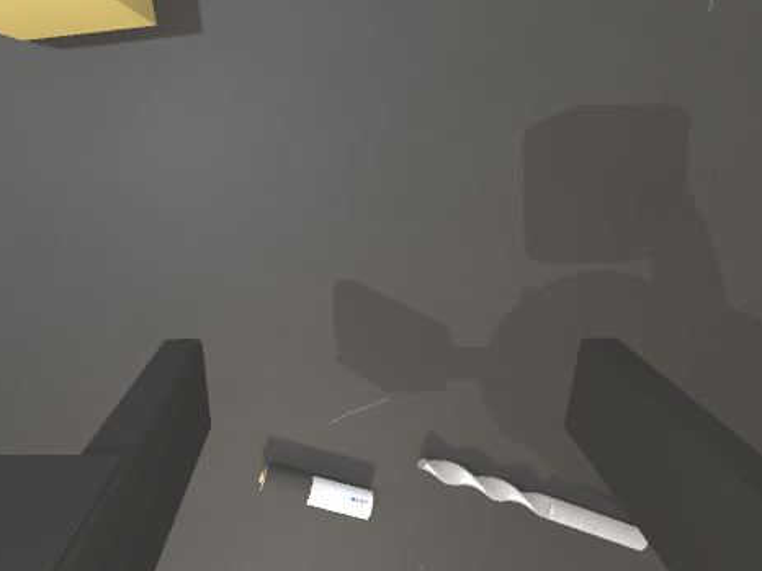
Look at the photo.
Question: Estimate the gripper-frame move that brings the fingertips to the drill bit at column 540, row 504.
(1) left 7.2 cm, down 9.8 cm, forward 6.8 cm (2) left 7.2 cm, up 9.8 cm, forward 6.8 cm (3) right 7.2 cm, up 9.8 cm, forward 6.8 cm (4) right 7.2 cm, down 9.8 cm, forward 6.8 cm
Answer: 4

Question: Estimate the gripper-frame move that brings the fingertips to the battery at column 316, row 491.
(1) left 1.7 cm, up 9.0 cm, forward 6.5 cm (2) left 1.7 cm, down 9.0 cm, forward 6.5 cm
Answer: 2

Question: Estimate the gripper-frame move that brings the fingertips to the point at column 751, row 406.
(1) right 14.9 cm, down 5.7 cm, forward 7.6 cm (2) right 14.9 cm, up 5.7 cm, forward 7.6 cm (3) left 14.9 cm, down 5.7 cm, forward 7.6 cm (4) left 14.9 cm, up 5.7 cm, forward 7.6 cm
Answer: 1

